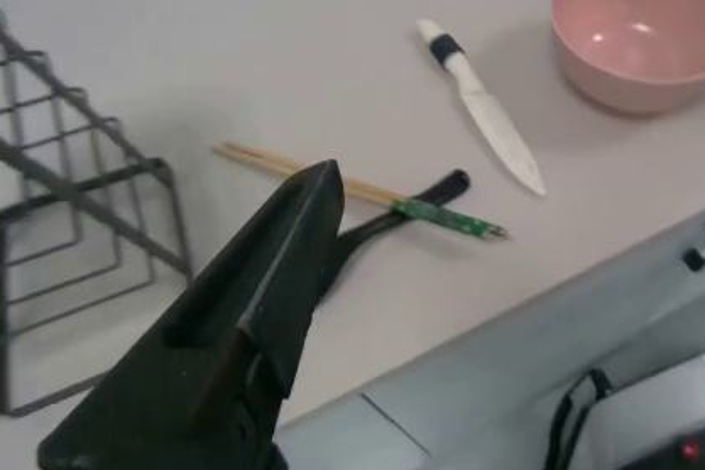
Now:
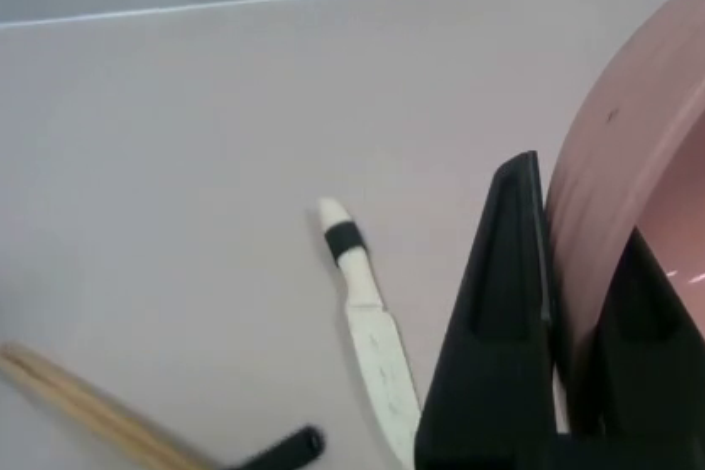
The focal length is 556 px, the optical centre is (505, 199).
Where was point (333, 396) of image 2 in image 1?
[467, 152]
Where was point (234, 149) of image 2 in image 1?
out of view
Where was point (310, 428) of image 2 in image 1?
[459, 171]
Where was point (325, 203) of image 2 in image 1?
[422, 23]
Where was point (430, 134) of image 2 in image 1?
out of view
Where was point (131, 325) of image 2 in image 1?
[306, 122]
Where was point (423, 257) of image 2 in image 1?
[507, 54]
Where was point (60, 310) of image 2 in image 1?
[252, 118]
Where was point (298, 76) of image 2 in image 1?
out of view
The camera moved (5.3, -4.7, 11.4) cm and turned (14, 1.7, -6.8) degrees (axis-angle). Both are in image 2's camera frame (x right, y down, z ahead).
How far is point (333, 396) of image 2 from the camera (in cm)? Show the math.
In image 1: (467, 152)
Lens distortion: small
With the camera's turn undone = (467, 152) rotated by (-14, -1.7, 6.8) degrees = (448, 283)
Disparity in x = 448 − 333 = 115 px
Pixels from centre = 448 − 505 = -57 px
Depth = (focal length × move right − pixels from centre × move ahead) / disparity = (556 × 5.3 − (-57) × 11.4) / 115 = (2946.8 − (-649.8)) / 115 = 3596.6 / 115 = 31.3 cm
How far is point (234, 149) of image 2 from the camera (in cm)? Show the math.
In image 1: out of view, so can't triangulate
Estimated depth ≈ 45.2 cm
